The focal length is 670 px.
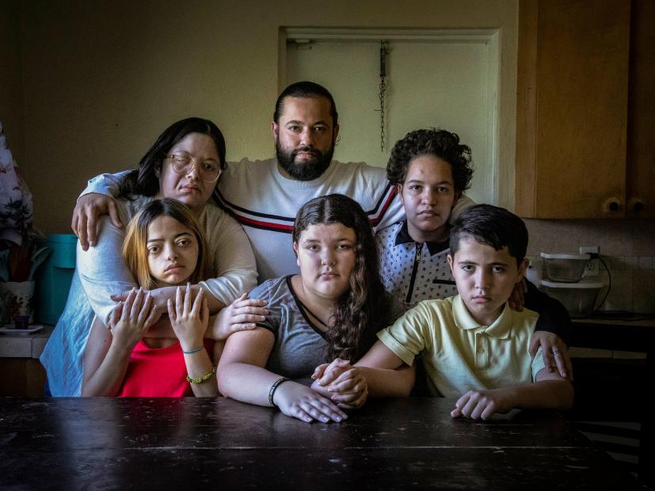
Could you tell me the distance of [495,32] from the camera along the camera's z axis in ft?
11.5

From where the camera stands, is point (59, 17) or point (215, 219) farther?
point (59, 17)

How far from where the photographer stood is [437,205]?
2.02 m

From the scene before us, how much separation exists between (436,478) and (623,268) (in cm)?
288

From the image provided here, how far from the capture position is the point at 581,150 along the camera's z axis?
328 cm

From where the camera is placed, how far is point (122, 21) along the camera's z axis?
137 inches

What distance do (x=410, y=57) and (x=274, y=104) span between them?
31.3 inches

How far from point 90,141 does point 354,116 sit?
1.40m

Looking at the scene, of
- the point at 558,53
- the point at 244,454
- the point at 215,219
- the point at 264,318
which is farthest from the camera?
the point at 558,53

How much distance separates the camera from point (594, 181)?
10.8 ft

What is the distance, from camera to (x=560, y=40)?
3.27 metres

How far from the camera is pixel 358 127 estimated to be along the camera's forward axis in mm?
3650

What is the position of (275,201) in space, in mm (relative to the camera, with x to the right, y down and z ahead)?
(-186, -157, 2379)

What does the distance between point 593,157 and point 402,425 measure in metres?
2.32

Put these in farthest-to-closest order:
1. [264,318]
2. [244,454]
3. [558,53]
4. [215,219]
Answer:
[558,53], [215,219], [264,318], [244,454]

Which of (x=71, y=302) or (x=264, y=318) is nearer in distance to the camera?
(x=264, y=318)

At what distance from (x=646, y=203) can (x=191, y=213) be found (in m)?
2.38

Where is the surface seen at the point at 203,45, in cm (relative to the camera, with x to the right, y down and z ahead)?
(-65, -105, 350)

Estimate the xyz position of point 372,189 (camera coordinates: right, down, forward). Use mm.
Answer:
(164, -203, 2423)

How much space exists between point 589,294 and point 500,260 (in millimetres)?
1835

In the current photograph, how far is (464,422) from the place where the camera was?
1.46m

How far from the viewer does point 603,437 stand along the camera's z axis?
3.00 metres

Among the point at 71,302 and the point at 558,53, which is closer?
the point at 71,302
